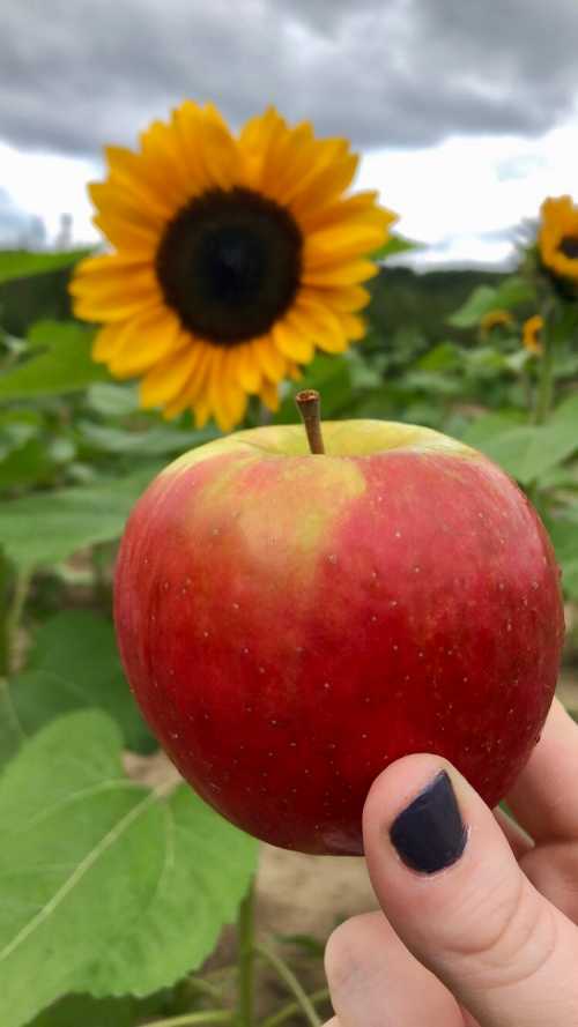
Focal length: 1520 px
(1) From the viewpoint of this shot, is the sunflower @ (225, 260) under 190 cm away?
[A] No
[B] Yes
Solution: B
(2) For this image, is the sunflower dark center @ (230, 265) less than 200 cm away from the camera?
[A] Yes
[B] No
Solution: A
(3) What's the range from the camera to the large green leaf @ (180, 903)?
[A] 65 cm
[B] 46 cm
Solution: A
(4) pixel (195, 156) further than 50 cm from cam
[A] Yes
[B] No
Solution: A
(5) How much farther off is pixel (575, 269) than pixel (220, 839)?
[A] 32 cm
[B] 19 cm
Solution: B
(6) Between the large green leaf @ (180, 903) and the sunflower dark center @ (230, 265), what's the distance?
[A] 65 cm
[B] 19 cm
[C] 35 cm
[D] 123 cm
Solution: C
